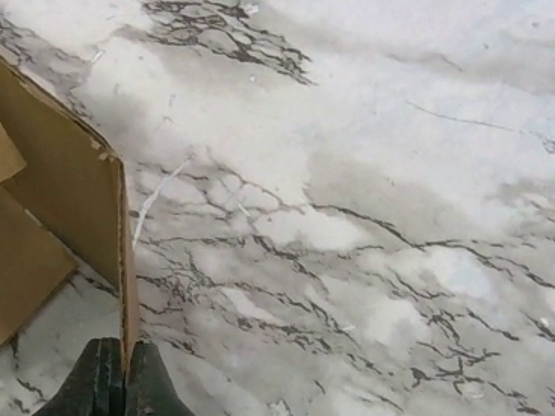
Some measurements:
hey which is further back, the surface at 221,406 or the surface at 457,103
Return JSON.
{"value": "surface at 457,103"}
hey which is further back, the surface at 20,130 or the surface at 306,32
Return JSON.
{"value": "surface at 306,32"}
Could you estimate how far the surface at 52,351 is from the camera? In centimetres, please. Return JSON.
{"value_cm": 20.3}
